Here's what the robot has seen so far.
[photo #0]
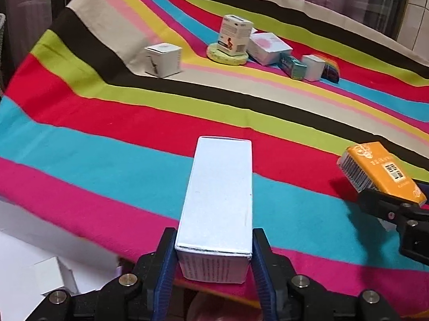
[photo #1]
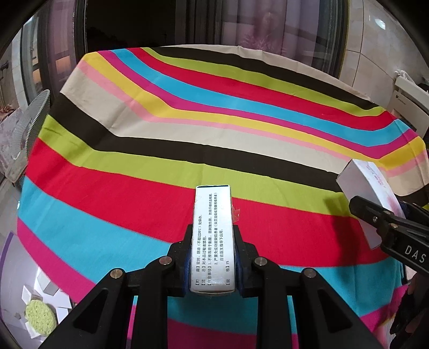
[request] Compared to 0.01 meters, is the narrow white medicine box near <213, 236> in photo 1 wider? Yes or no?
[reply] yes
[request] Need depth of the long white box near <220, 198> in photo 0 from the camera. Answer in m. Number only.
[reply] 0.122
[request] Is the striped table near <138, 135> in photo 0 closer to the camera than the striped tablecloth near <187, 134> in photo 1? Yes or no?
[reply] yes
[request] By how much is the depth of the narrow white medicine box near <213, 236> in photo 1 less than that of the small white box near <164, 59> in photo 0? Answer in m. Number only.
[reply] 0.208
